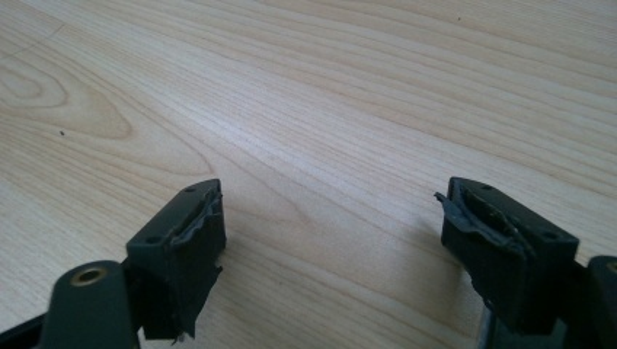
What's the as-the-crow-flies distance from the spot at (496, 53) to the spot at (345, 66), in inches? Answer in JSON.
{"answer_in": 2.9}
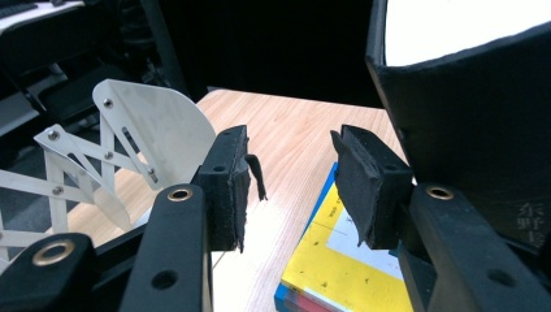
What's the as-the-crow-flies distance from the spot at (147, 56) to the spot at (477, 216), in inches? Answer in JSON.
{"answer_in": 88.4}
